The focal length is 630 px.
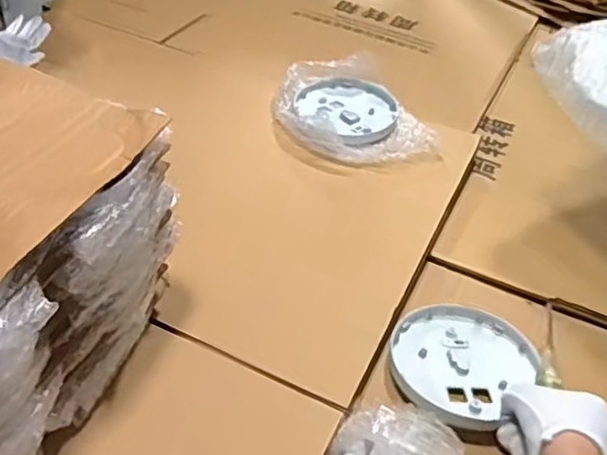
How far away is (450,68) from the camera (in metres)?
1.00

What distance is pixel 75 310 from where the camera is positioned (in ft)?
1.47

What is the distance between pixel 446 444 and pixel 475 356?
130mm

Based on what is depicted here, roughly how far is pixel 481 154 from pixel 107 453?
607mm

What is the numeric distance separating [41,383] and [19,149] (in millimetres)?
169

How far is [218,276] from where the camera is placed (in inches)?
25.31

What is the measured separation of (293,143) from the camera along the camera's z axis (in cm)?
79.8

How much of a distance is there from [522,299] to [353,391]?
0.759ft

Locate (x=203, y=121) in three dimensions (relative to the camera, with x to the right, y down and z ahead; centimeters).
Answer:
(-13.0, -13.7, 80.2)

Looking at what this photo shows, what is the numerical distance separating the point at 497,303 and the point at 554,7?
27.11 inches

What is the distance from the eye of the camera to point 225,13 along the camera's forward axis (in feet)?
3.48

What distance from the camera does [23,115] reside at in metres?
0.48

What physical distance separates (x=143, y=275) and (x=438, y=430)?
27.0 centimetres

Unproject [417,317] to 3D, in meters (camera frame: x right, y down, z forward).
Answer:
(0.112, 0.090, 0.648)

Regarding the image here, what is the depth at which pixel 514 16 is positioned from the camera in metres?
1.12

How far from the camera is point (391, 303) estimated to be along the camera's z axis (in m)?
0.62

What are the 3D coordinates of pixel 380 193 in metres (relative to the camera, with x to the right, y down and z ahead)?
(0.086, -0.040, 0.732)

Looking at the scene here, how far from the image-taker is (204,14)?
3.449ft
